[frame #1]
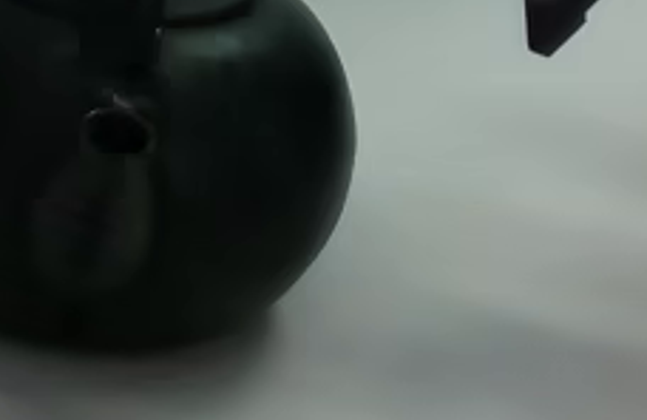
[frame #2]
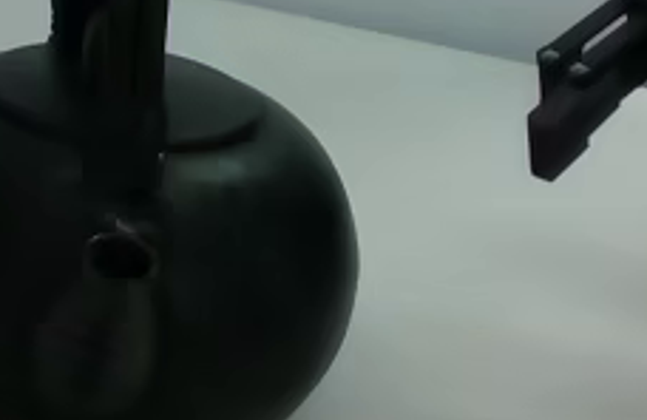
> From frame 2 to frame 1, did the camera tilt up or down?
down
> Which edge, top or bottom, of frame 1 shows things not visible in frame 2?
bottom
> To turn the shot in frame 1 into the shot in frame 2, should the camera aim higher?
yes
